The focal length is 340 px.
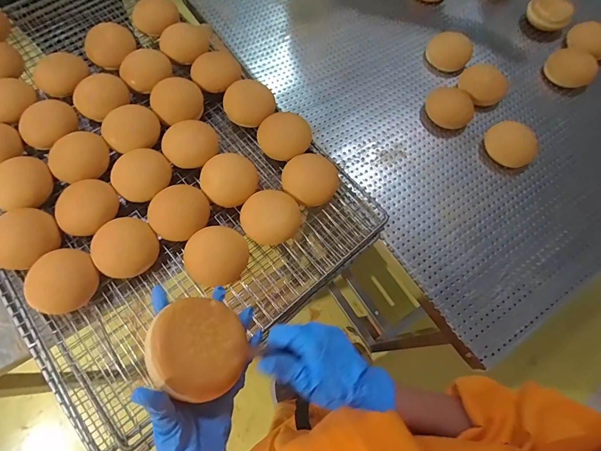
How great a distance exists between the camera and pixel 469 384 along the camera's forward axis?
0.356 metres

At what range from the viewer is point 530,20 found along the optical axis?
888 millimetres

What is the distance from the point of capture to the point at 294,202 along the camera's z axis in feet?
1.887

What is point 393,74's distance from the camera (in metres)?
0.807

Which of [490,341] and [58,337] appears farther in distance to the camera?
[490,341]

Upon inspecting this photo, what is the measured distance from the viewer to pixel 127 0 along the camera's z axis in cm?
77.5

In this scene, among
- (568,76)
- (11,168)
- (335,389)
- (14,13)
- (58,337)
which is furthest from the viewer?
(568,76)

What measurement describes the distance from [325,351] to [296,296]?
233 mm

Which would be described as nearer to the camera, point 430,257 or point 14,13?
point 430,257

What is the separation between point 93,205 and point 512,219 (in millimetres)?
754

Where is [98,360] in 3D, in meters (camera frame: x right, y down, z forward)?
(-0.301, 0.201, 0.489)

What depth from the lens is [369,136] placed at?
72.3 centimetres

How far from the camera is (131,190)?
564 millimetres

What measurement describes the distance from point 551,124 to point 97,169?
38.26 inches

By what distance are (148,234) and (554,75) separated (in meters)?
1.089

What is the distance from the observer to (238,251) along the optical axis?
541 millimetres

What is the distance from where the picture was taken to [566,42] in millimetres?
877

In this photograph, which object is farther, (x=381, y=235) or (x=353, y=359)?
(x=381, y=235)

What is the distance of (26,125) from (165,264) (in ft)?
1.185

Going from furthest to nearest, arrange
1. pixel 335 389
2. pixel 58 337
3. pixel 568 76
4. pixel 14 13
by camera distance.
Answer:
pixel 568 76 > pixel 14 13 > pixel 58 337 > pixel 335 389

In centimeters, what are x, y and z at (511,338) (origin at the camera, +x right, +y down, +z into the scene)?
(33.9, 18.2, 56.3)

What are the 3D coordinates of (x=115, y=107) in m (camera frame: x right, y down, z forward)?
(-0.349, -0.223, 0.624)

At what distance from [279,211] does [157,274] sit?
22.6cm
